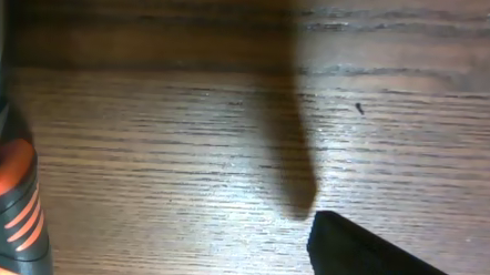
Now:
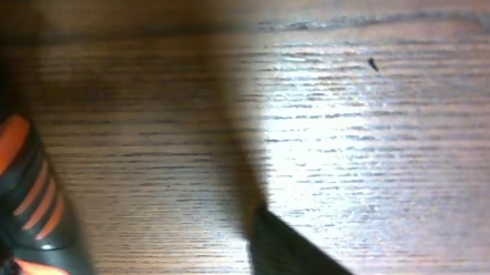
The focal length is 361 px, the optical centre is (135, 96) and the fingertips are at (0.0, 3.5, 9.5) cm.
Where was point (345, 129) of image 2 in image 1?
[331, 161]
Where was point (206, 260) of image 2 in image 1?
[197, 268]
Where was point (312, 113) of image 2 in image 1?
[303, 146]
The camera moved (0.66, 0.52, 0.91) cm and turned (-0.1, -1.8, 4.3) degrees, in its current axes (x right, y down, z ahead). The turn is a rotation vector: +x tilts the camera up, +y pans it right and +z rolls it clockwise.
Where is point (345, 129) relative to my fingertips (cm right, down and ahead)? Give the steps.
Match in image 1: (331, 161)
Lens distortion: small
Corrected for the turn = (331, 161) rotated by (0.1, 1.8, -4.3) degrees = (350, 146)
Parallax in y = 146 − 129 = 17 px
Pixels from centre = 146 − 96 = 50 px
Depth = (focal length × move down − pixels from centre × move ahead) / parallax = (361 × 0.52 − 50 × 0.91) / 17 = (187.72 − 45.5) / 17 = 142.22 / 17 = 8.4 cm
Right of the camera = (x − centre x) × depth / focal length = (345 − 135) × 8.4 / 361 = 4.9 cm
Down from the camera = (y − centre y) × depth / focal length = (129 − 96) × 8.4 / 361 = 0.8 cm
From the fingertips = (right, down, depth) − fingertips = (4.9, 0.8, 8.4) − (0.0, 3.5, 9.5) = (4.9, -2.7, -1.1) cm
Between the fingers? no
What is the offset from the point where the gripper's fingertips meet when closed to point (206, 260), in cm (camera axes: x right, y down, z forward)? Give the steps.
Match in image 1: (197, 268)
Lens distortion: small
Corrected for the turn = (197, 268) rotated by (0.1, 1.8, -4.3) degrees = (221, 263)
Parallax in x = 221 − 206 = 15 px
Pixels from centre = 221 − 135 = 86 px
Depth = (focal length × move right − pixels from centre × move ahead) / parallax = (361 × 0.66 − 86 × 0.91) / 15 = (238.26 − 78.26) / 15 = 160 / 15 = 10.7 cm
Right of the camera = (x − centre x) × depth / focal length = (206 − 135) × 10.7 / 361 = 2.1 cm
Down from the camera = (y − centre y) × depth / focal length = (260 − 96) × 10.7 / 361 = 4.9 cm
From the fingertips = (right, down, depth) − fingertips = (2.1, 4.9, 10.7) − (0.0, 3.5, 9.5) = (2.1, 1.4, 1.2) cm
Between the fingers? maybe
